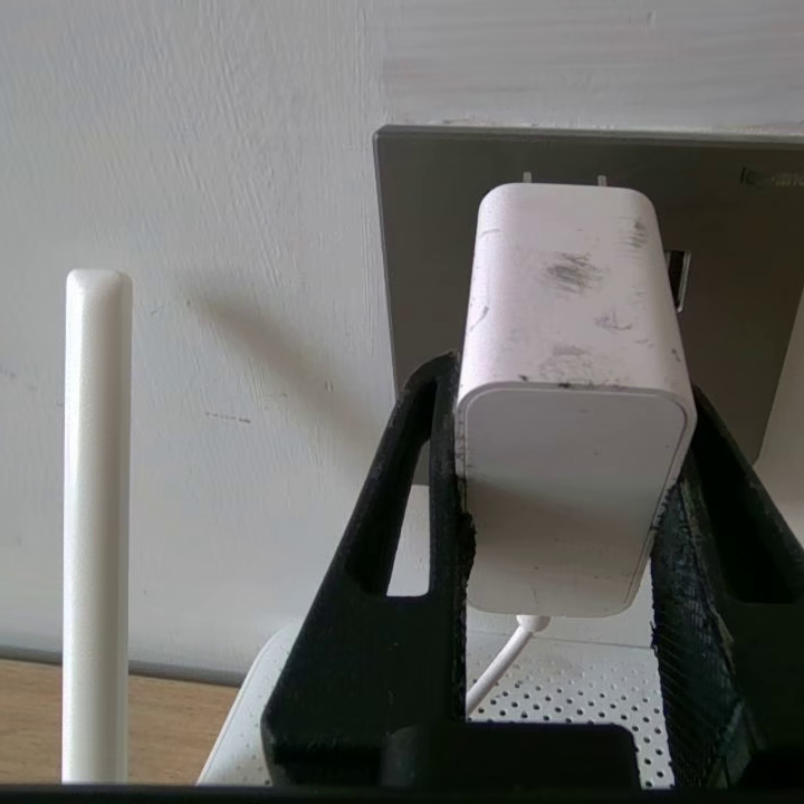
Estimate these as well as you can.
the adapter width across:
3 cm
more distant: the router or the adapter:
The router
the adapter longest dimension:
7 cm
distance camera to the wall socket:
14 cm
